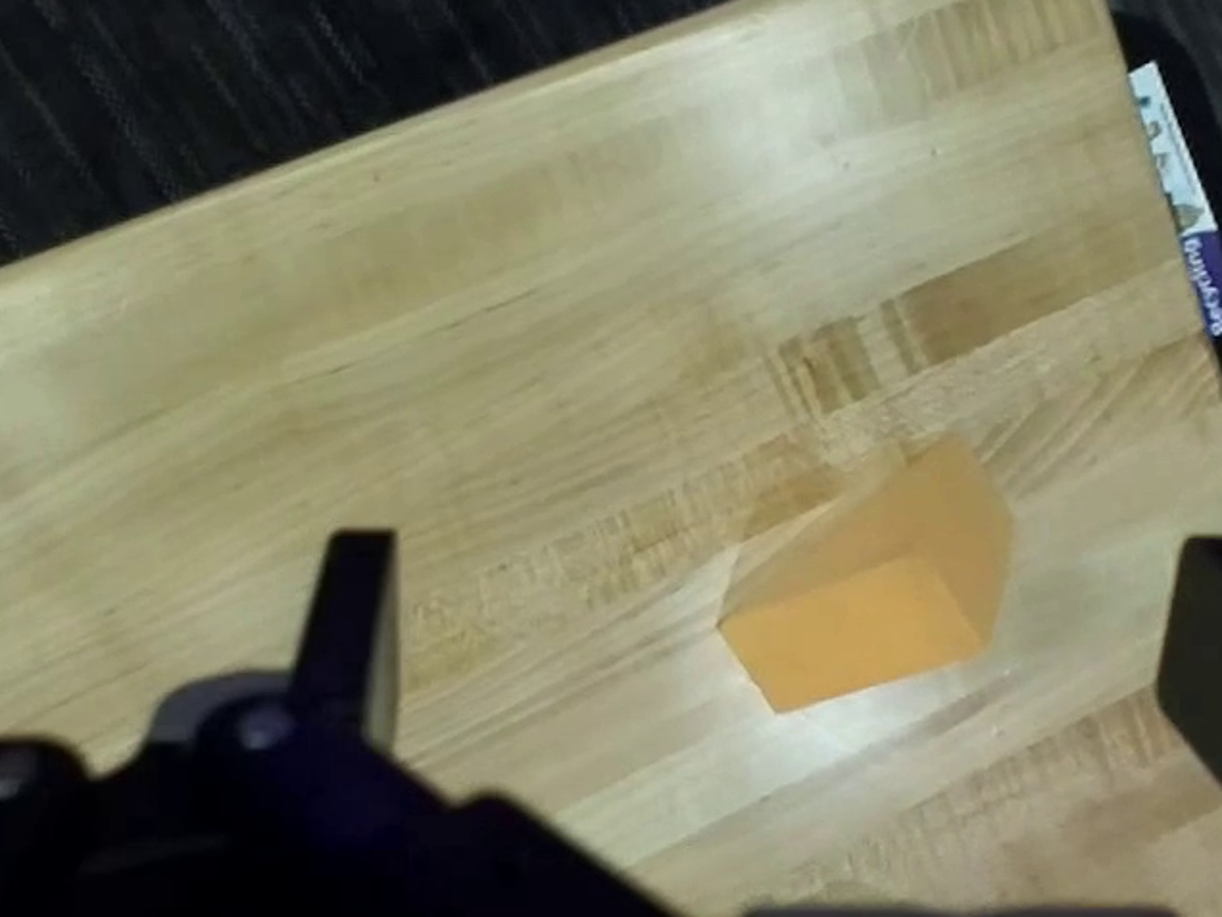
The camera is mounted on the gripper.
I'd like to know the width of the orange triangular block. A rough figure will do.
Answer:
6cm
How long is the orange triangular block physically? A rough figure will do.
Answer:
10cm
